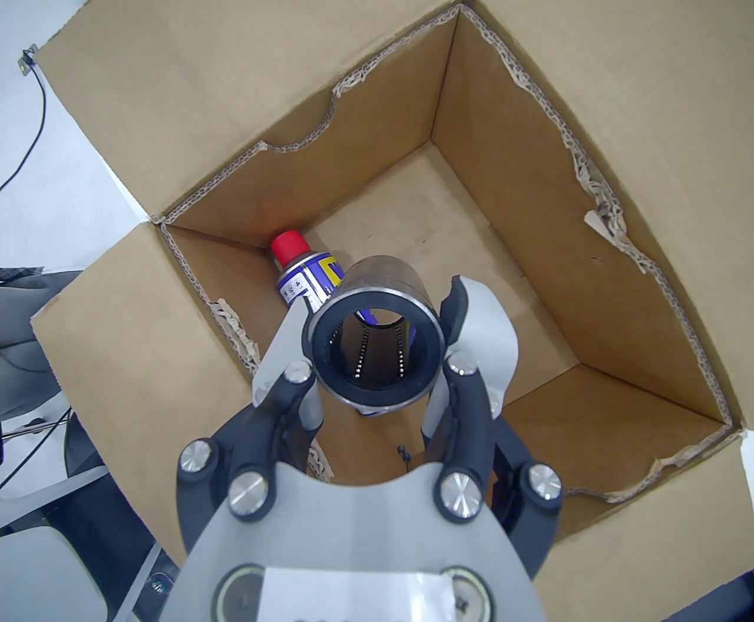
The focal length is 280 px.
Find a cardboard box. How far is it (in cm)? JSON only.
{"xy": [564, 156], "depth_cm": 15.2}
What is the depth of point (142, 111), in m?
0.153
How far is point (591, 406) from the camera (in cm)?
22.9
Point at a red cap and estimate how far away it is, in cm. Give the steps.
Pixel: (289, 245)
Edges: (274, 255), (303, 237)
Apparent span = √((303 - 274)² + (255 - 237)²) = 34 px
True span ≈ 3.3 cm
Distance from the camera = focal length · true span / apparent span = 280 · 3.3 / 34 = 27.2 cm
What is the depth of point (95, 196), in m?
0.380
